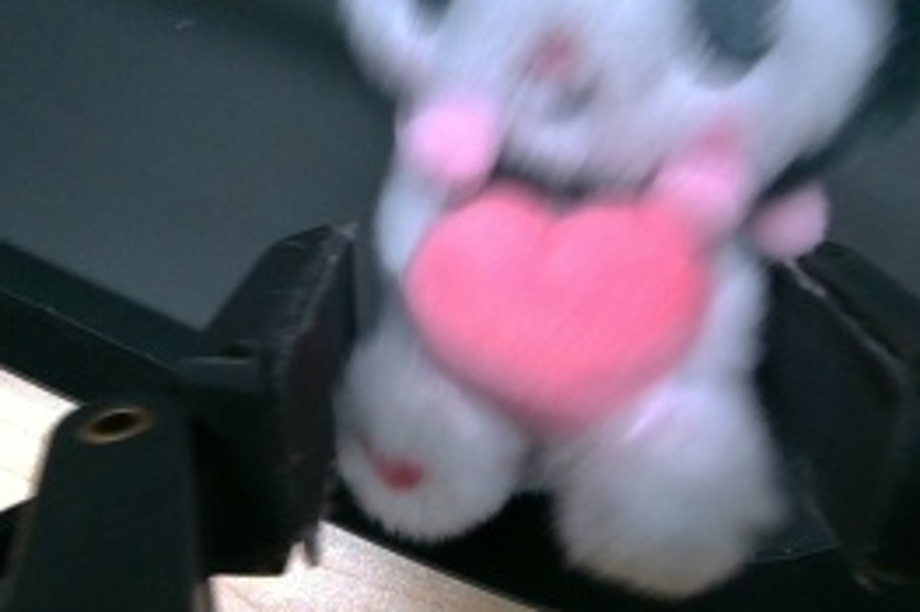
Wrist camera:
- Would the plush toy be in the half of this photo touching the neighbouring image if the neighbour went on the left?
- No.
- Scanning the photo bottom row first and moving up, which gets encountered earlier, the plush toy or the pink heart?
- The pink heart.
